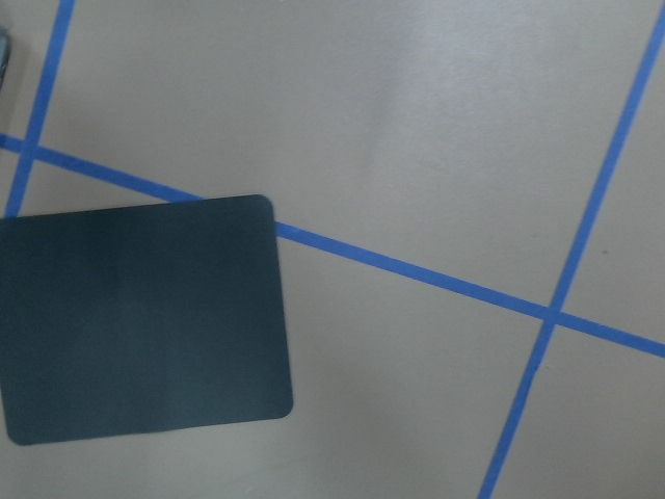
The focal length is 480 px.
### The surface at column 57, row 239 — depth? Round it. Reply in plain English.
The depth of the surface at column 57, row 239 is 34 cm.

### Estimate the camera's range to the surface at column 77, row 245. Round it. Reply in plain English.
The surface at column 77, row 245 is at a depth of 34 cm.

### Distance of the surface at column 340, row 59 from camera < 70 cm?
Yep

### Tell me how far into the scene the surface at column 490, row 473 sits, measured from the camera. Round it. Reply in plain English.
The z-distance from the camera to the surface at column 490, row 473 is 37 cm.

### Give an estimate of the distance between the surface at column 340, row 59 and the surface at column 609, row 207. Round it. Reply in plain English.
The distance of the surface at column 340, row 59 from the surface at column 609, row 207 is about 22 cm.

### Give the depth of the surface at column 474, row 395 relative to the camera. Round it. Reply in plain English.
The camera's distance to the surface at column 474, row 395 comes out to 36 cm.

